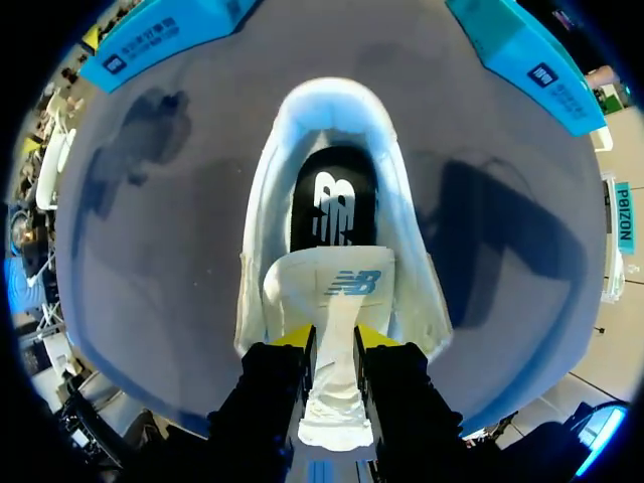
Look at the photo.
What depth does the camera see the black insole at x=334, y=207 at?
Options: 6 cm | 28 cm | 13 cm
13 cm
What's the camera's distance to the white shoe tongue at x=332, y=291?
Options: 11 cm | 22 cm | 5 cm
11 cm
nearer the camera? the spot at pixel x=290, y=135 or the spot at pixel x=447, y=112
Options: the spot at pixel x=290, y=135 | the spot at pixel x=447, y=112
the spot at pixel x=290, y=135
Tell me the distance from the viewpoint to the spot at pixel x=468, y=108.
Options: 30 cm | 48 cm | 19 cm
19 cm
